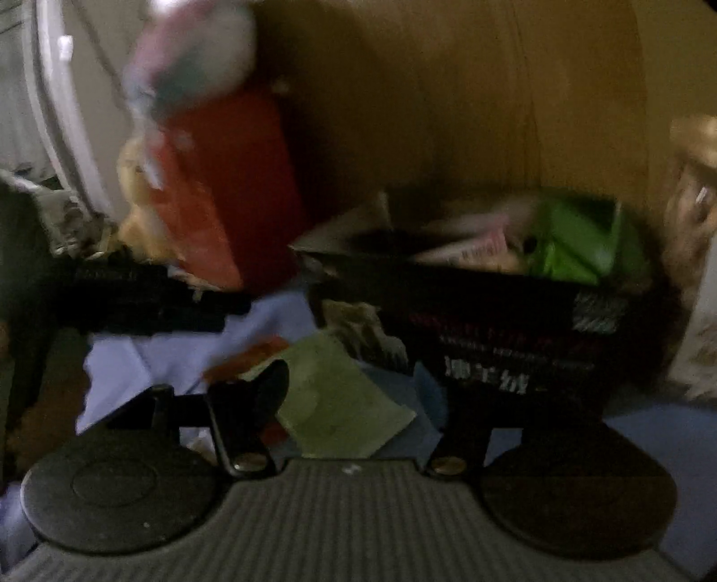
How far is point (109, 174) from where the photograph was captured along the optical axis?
0.535 meters

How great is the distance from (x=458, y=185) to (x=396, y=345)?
14.8cm

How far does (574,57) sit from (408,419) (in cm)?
24.5

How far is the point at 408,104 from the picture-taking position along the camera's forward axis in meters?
0.238

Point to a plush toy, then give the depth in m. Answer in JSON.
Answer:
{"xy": [193, 76], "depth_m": 0.228}

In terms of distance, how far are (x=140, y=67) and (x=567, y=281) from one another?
13.93 inches

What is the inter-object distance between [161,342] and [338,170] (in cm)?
24.8

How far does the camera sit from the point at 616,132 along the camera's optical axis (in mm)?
147

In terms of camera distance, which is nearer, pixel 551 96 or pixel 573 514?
pixel 573 514

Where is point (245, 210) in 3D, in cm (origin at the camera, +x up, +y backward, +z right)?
(7.3, -30.0, -9.8)

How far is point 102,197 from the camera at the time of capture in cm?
57.5

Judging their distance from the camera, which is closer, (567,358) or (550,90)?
(567,358)

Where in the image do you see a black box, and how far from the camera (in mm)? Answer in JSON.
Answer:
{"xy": [493, 314], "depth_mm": 139}

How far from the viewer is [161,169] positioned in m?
0.263

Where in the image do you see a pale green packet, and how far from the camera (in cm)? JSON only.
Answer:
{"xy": [341, 399], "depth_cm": 17.0}

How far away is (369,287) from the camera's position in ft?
0.582

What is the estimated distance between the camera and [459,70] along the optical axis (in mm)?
193

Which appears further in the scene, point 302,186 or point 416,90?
point 302,186

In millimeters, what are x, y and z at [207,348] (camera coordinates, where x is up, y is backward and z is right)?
(-52, -262, -120)

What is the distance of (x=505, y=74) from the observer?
0.175 m
